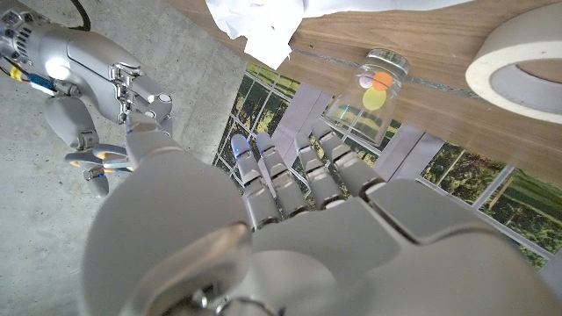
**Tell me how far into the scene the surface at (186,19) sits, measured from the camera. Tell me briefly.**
Looks like 78.0 centimetres.

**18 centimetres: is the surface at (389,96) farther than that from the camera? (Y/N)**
Y

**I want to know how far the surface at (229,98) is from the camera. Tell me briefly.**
Around 101.2 centimetres.

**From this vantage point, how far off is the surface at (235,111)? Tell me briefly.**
Maybe 98.9 centimetres.

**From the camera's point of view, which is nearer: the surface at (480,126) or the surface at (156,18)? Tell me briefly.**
That's the surface at (480,126).

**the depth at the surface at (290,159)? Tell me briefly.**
74.1 centimetres from the camera.

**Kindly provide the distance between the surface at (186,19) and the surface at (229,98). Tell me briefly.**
That's roughly 34.0 centimetres.

